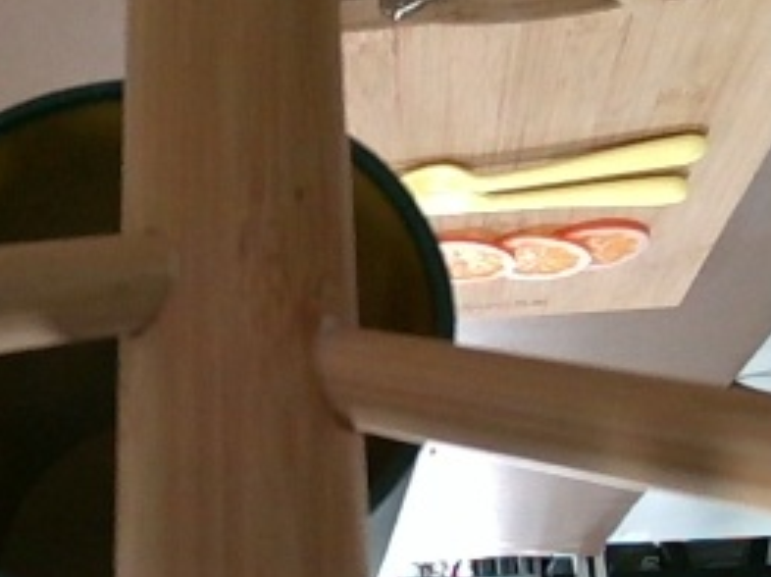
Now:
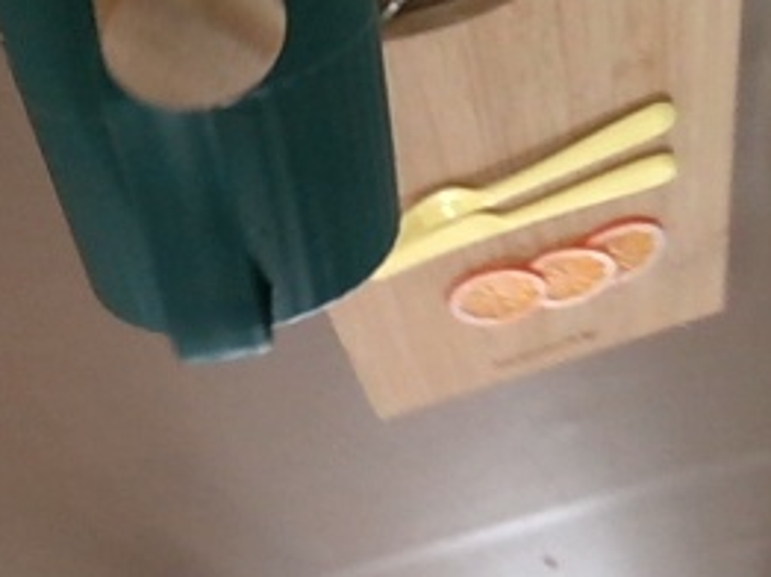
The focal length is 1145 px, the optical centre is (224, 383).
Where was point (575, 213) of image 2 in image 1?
[567, 209]
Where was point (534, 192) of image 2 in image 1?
[532, 186]
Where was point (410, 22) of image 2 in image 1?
[459, 5]
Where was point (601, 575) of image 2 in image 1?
[477, 467]
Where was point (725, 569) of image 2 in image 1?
[592, 480]
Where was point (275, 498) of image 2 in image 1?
hidden
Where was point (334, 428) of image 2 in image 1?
hidden
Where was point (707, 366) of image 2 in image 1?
[643, 338]
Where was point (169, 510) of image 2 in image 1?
hidden
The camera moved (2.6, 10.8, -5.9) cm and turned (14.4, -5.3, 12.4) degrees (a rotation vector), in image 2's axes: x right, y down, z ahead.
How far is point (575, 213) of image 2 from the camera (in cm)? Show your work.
Match in image 1: (567, 209)
Lens distortion: small
With the camera's turn undone = (567, 209) rotated by (-14.4, 5.3, -12.4) degrees = (664, 413)
Shift in y = 413 - 213 = 200 px
Pixels from centre = 413 - 383 = 30 px
Depth = (focal length · move down - pixels from centre · move ahead) / shift = (1145 · 10.8 - 30 · (-5.9)) / 200 = (12366 - (-177)) / 200 = 12543 / 200 = 62.7 cm
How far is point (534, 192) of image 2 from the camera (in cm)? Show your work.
Match in image 1: (532, 186)
Lens distortion: small
With the camera's turn undone = (532, 186) rotated by (-14.4, 5.3, -12.4) degrees = (622, 399)
Shift in y = 399 - 192 = 207 px
Pixels from centre = 399 - 383 = 16 px
Depth = (focal length · move down - pixels from centre · move ahead) / shift = (1145 · 10.8 - 16 · (-5.9)) / 207 = (12366 - (-94.4)) / 207 = 12460.4 / 207 = 60.2 cm
